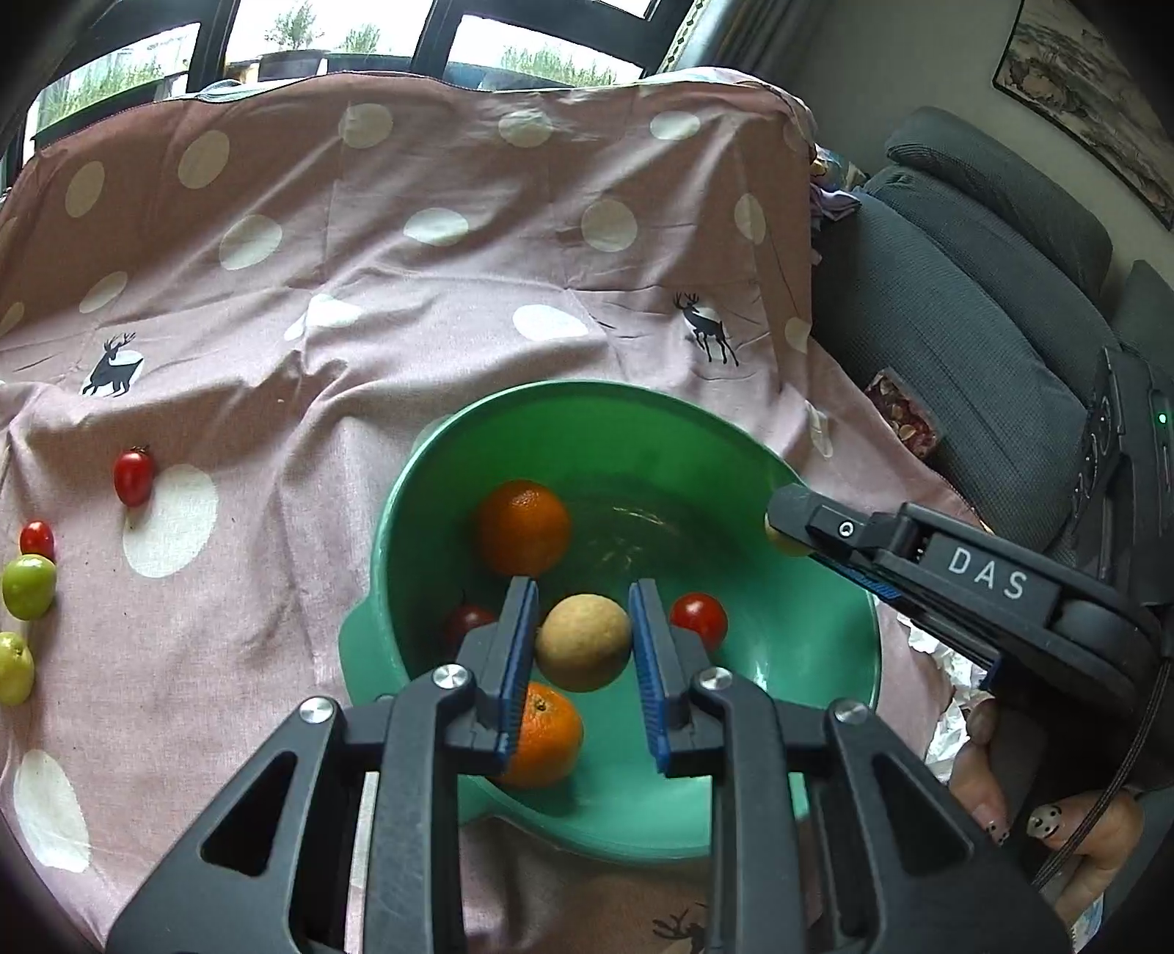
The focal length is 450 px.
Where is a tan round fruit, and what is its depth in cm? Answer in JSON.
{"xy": [585, 637], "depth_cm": 10.4}
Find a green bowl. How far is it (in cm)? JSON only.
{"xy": [662, 488], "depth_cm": 25.3}
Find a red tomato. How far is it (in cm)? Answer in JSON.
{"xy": [698, 614], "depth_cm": 20.5}
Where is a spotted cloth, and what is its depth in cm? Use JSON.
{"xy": [266, 286], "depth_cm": 28.6}
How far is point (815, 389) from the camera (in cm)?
53.2
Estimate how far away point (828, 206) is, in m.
0.583
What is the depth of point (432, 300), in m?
0.347
